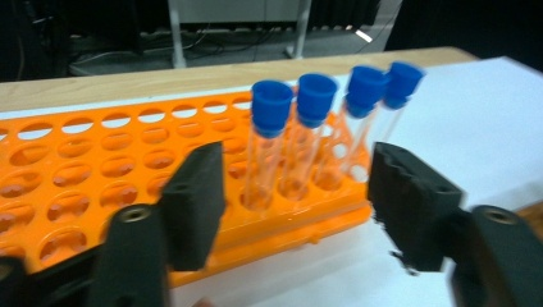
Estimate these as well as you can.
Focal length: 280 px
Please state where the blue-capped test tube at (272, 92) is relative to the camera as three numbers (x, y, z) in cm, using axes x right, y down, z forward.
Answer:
(0.1, -2.3, 10.7)
